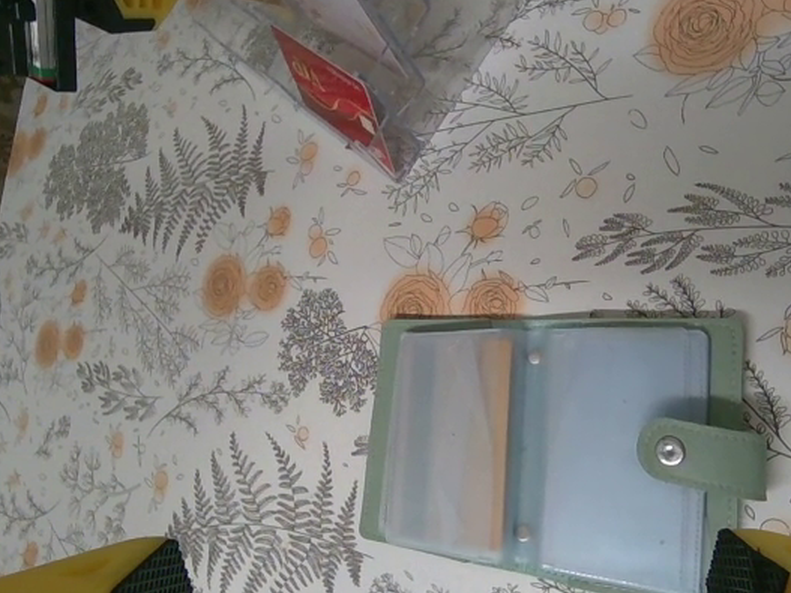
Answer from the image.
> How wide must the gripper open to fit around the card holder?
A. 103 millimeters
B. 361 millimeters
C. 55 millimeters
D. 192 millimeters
A
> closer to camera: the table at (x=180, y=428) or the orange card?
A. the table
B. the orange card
B
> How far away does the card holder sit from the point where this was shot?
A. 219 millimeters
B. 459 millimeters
A
